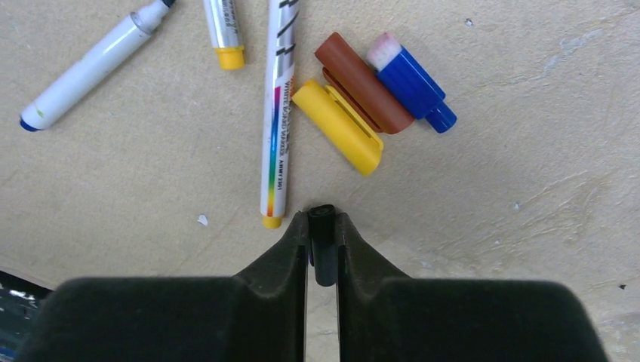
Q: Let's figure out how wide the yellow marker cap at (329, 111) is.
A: 1.5 centimetres.
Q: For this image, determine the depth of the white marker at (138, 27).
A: 11.2 centimetres.
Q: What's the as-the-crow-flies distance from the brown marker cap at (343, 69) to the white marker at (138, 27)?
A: 7.3 centimetres.
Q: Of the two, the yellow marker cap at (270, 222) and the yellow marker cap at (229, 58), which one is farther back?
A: The yellow marker cap at (270, 222).
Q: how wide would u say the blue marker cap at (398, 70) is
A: 1.3 centimetres.
